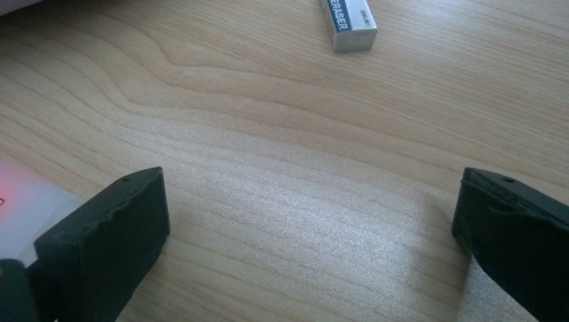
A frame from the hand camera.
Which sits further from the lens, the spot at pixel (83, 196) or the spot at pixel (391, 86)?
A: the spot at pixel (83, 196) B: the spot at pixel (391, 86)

B

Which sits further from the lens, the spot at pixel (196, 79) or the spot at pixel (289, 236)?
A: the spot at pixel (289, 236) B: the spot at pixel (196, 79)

B

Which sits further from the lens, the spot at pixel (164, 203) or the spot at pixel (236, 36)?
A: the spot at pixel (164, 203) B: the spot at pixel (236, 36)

B

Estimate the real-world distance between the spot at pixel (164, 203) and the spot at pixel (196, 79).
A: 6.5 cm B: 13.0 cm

A

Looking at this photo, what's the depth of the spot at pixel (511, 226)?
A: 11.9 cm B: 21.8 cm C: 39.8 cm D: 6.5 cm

D

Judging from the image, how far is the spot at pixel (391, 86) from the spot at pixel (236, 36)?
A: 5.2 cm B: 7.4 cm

B

